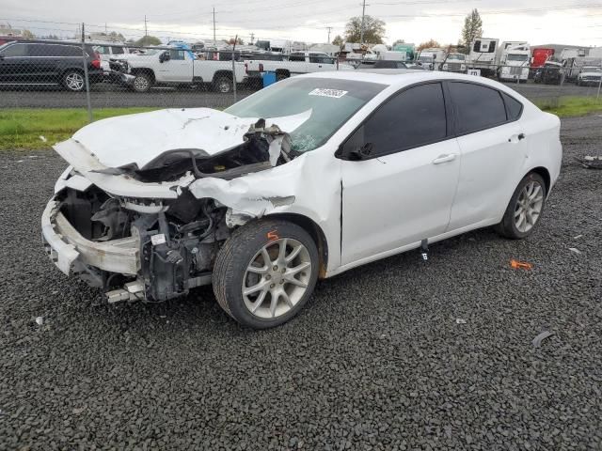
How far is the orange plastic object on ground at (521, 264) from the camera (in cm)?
440.2
